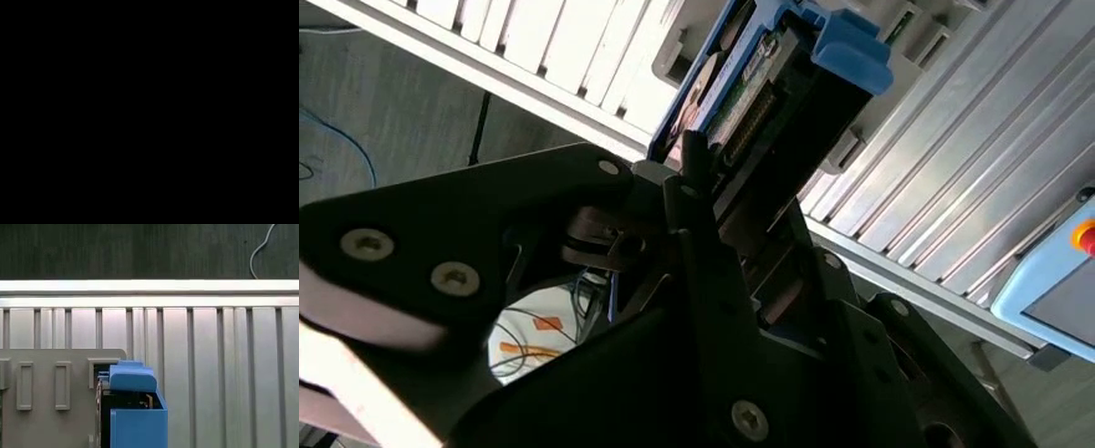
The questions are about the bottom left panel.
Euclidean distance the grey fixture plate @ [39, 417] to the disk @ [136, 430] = 35 centimeters
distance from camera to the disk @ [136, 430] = 11 centimeters
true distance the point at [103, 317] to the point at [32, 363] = 11 centimeters
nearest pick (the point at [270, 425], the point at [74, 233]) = the point at [270, 425]
